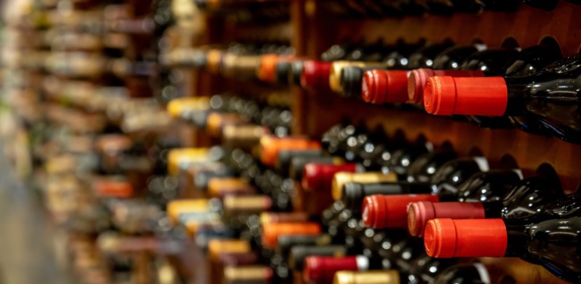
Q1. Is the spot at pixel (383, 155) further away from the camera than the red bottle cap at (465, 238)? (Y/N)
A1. Y

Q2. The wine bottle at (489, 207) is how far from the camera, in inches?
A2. 35.4 inches

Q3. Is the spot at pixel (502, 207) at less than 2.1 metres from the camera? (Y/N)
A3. Y

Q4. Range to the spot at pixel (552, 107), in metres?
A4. 0.815 metres

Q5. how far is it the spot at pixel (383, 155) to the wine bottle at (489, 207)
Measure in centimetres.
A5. 28.1 centimetres

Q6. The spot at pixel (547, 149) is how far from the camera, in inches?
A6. 36.5 inches

